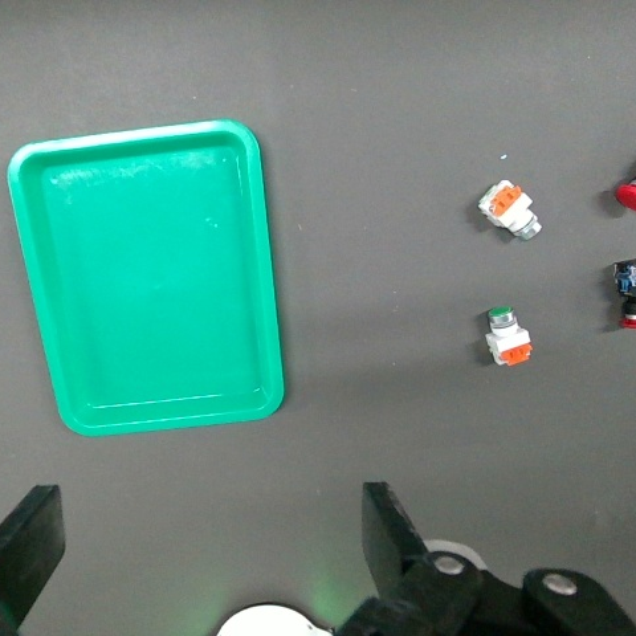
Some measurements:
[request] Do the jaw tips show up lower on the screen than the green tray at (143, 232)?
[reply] yes
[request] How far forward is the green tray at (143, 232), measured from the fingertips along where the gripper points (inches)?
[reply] ~16.4 in
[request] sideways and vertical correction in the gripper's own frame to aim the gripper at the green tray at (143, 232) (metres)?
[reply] 0.104 m left / 0.127 m up
